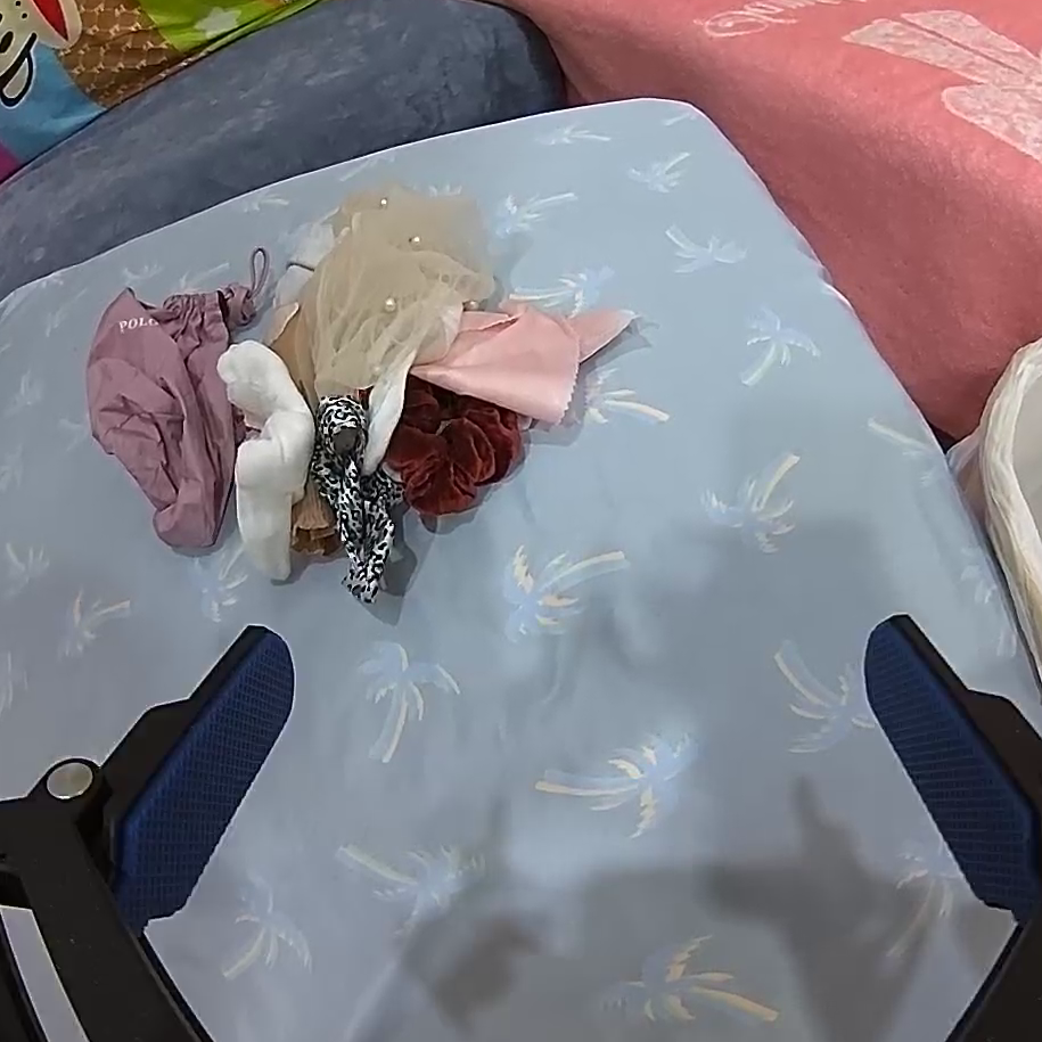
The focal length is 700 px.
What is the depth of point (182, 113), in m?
0.713
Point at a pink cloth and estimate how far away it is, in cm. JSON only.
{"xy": [519, 358], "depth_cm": 31.7}
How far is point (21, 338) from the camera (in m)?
0.469
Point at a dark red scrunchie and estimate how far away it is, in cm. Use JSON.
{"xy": [457, 449], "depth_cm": 30.0}
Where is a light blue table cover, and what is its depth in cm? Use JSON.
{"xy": [565, 819], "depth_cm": 22.5}
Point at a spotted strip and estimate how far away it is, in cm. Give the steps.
Pixel: (360, 500)
Endpoints: (326, 507), (398, 484)
Span in the image = sqrt((398 - 326)^2 + (507 - 484)^2) = 76 px
True span: about 3.3 cm
Distance = focal length * true span / span in the image = 700 * 3.3 / 76 = 30.4 cm
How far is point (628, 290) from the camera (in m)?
0.386
